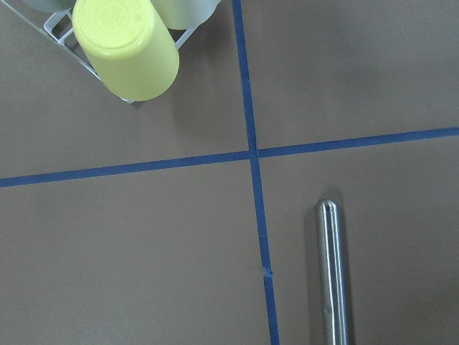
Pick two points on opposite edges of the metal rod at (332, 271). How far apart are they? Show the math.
Real span ≈ 2.4 cm
Edge pixels: (321, 273), (343, 271)
Apparent span = √((343 - 321)² + (273 - 271)²) = 22 px
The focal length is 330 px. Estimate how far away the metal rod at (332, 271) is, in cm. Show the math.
Distance from the camera = focal length · real span / apparent span = 330 · 2.4 / 22 = 36.0 cm
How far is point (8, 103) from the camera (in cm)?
38.9
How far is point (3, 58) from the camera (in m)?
0.390
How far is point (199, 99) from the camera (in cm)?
38.3
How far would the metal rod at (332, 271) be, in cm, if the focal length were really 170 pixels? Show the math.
Distance from the camera = focal length · real span / apparent span = 170 · 2.4 / 22 = 18.5 cm
